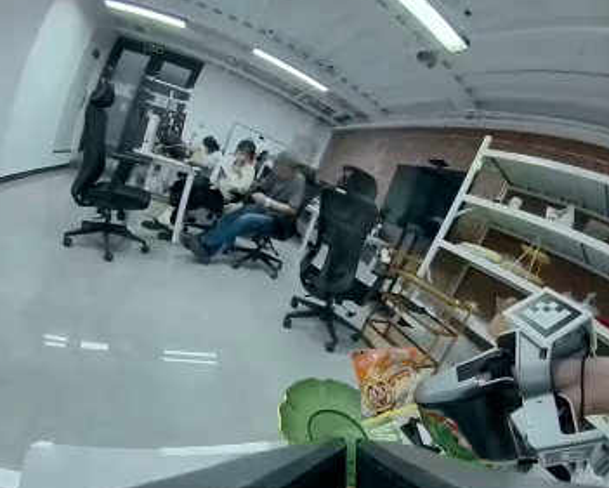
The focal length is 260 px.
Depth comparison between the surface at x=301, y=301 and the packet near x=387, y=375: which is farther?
surface at x=301, y=301
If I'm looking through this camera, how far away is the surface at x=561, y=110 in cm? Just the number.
185
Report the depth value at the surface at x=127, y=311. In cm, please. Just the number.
130
